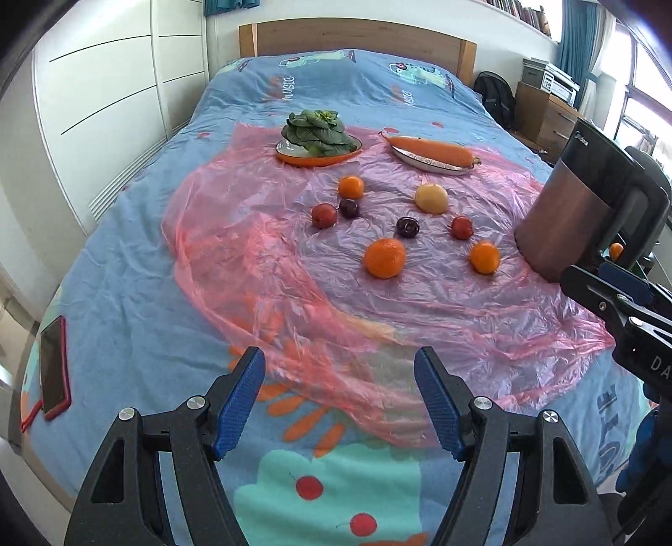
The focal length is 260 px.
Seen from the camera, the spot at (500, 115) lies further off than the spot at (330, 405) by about 103.5 centimeters.
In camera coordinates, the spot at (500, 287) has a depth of 26.6 centimeters.
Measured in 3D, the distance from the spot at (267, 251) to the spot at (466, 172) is 42.6 centimeters.
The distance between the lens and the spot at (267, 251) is 27.0 centimeters.
